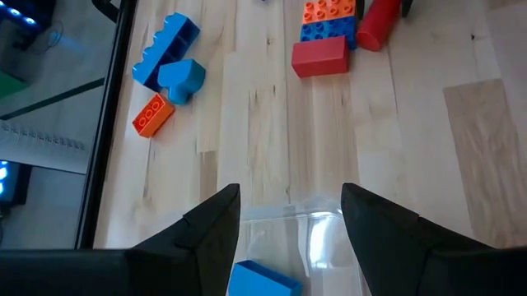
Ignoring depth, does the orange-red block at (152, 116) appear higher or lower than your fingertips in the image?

higher

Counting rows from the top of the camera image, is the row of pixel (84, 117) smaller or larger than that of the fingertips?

smaller

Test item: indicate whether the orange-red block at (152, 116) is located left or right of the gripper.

left

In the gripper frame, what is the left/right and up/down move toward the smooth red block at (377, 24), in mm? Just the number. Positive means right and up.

[107, 85]

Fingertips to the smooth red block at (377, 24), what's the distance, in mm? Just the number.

254

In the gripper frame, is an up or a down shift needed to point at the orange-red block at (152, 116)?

down

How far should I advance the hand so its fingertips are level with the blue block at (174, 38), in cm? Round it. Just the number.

35

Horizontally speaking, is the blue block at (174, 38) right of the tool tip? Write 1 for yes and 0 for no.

0

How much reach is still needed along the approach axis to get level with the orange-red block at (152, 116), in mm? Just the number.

300

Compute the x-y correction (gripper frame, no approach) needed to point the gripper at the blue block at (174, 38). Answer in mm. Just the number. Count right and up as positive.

[-154, 79]

